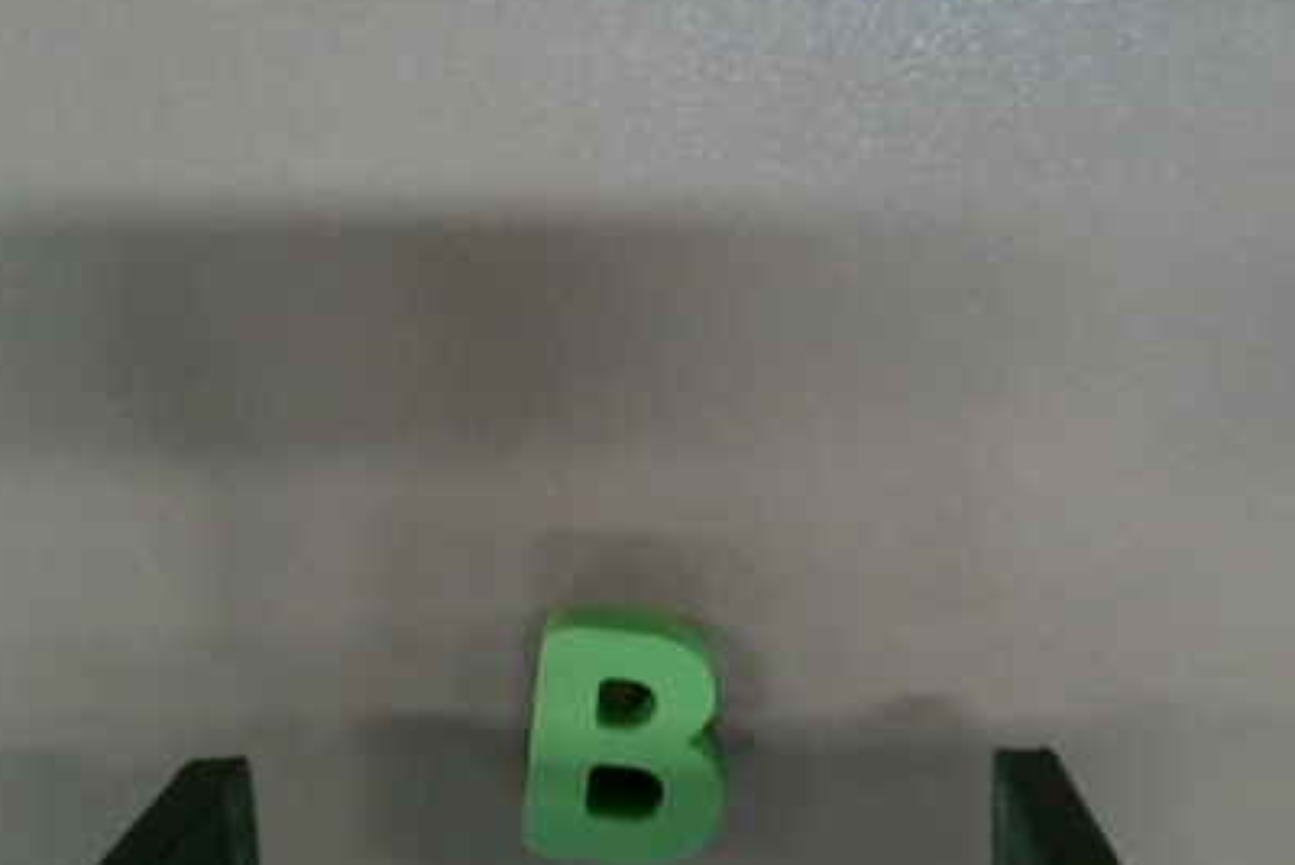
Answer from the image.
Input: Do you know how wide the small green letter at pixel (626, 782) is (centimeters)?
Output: 2 centimeters.
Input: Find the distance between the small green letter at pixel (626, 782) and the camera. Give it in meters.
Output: 0.16 meters.
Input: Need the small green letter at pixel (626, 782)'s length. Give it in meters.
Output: 0.03 meters.
